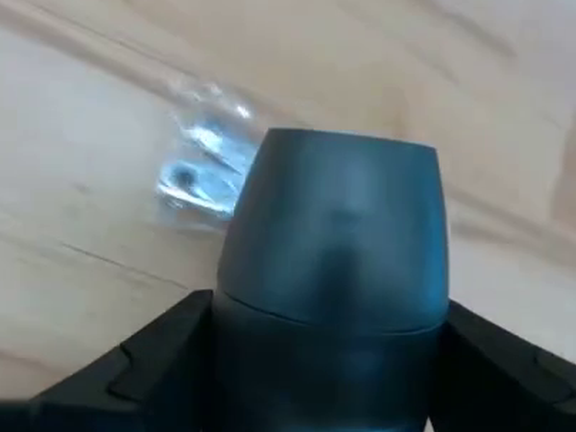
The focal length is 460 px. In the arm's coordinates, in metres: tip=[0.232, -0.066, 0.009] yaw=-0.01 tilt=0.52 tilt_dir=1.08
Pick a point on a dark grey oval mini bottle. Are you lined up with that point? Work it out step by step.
Dark grey oval mini bottle: pixel (332, 255)
Where the gripper would land: (314, 307)
Error right in the picture ≈ -0.009 m (as if seen from straight overhead; perspective puts the point's pixel right of the landing spot)
Error up in the picture ≈ 0.011 m
Picture right, in the arm's axes = (cos(yaw), sin(yaw)) = (cos(-0.01), sin(-0.01)) = (1.000, -0.010)
Picture up, in the arm's axes = (-sin(yaw), cos(yaw)) = (0.010, 1.000)
Move = error right × picture right + error up × picture up = -0.009 × (1.000, -0.010) + 0.011 × (0.010, 1.000) = (-0.009, 0.011) m
Goal = tip + move = (0.232, -0.066) + (-0.009, 0.011) = (0.223, -0.055) m
Length of the move = √((-0.009)² + 0.011²) = 0.014 m
Lined up (within 0.02 m)? 0.014 < 0.02, so yes
